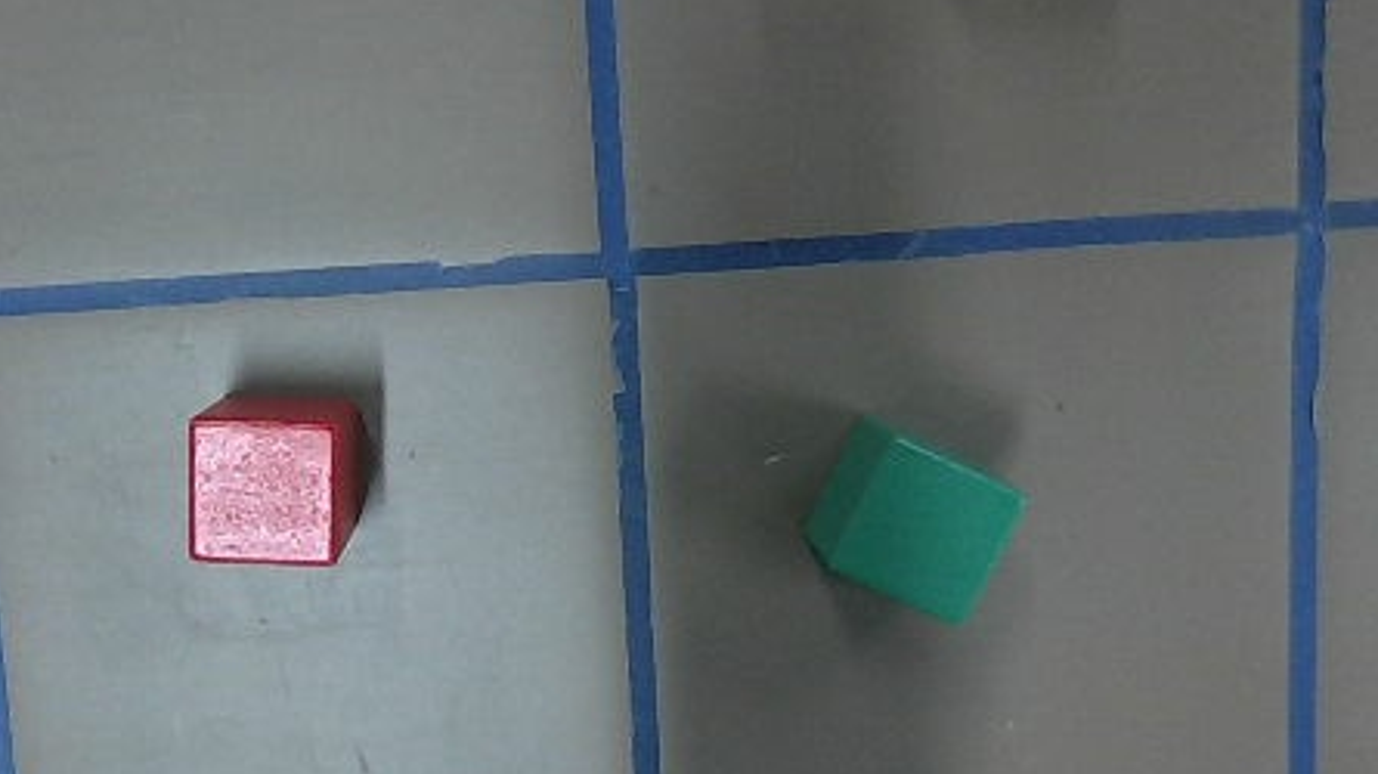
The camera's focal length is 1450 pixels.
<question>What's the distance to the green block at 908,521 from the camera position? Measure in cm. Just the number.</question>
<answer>48.9</answer>
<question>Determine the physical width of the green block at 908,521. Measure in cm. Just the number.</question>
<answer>6.2</answer>
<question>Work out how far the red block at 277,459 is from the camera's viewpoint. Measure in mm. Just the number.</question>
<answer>476</answer>
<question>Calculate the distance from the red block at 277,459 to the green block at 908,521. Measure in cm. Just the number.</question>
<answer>21.2</answer>
